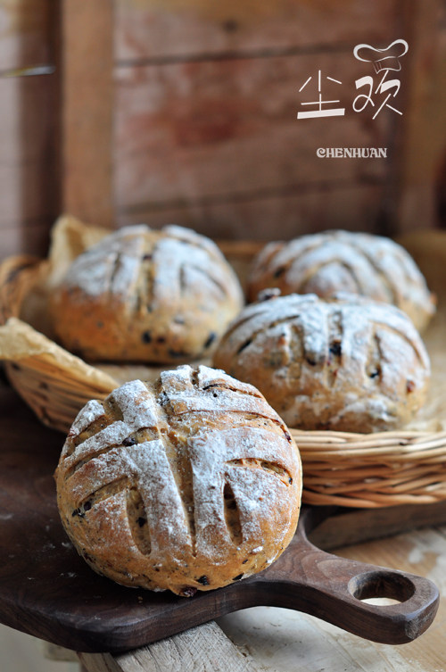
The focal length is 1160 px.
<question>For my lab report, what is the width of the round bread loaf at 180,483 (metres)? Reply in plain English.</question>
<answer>From the image, the width of the round bread loaf at 180,483 is estimated at 0.122 m.</answer>
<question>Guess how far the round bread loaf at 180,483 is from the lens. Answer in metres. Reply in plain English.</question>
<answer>The round bread loaf at 180,483 is at a depth of 0.578 m.</answer>
